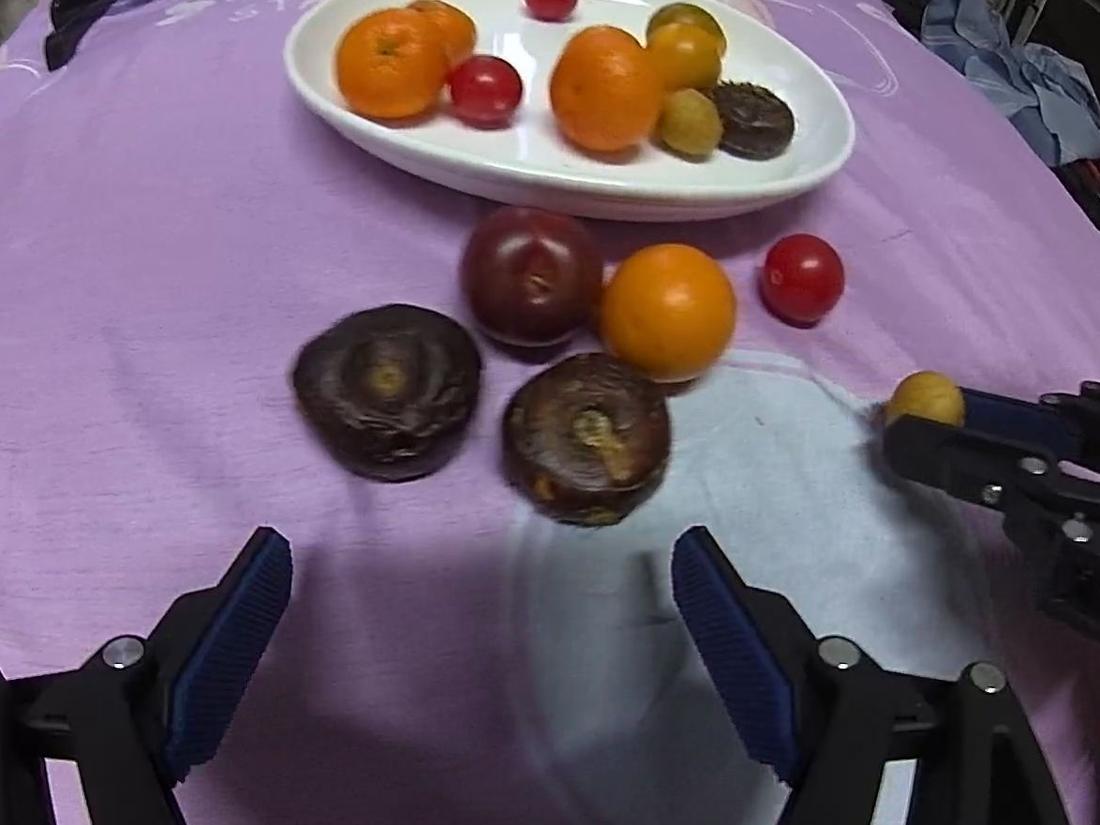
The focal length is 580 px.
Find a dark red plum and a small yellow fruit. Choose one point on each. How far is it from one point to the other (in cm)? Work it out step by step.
Dark red plum: at (531, 274), depth ≈ 13.9 cm
Small yellow fruit: at (925, 401), depth ≈ 12.8 cm
Offset in the image plane ≈ 11.8 cm
Depth offset = 13.9 - 12.8 = 1.1 cm
Total distance = √(offset in the image plane² + depth offset²) = √(11.8² + 1.1²) = 11.9 cm
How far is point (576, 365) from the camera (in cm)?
13.9
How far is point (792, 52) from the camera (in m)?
0.237
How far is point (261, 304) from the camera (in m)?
0.168
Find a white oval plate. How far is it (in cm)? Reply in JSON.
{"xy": [813, 175], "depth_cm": 16.1}
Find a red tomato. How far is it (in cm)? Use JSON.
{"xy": [803, 279], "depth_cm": 16.1}
